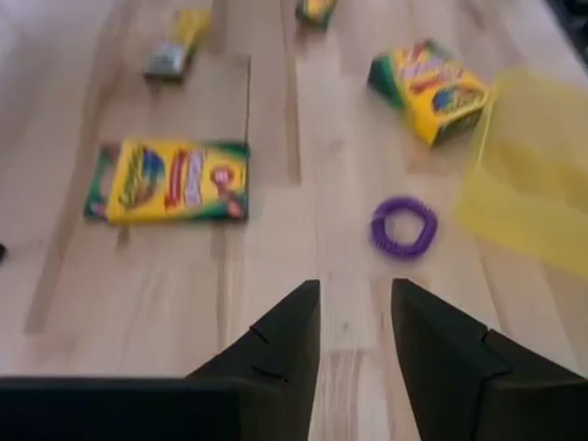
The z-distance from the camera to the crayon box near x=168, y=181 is 30.2 centimeters.
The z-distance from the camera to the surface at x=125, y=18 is 42.1 centimeters.
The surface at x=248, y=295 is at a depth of 26.9 centimeters.
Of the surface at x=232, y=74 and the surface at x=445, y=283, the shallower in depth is the surface at x=445, y=283.
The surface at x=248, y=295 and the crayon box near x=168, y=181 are 10.6 centimeters apart.
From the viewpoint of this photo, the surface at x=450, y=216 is 30.7 centimeters away.
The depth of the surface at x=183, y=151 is 31.8 centimeters.
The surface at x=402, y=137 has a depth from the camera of 34.9 centimeters.
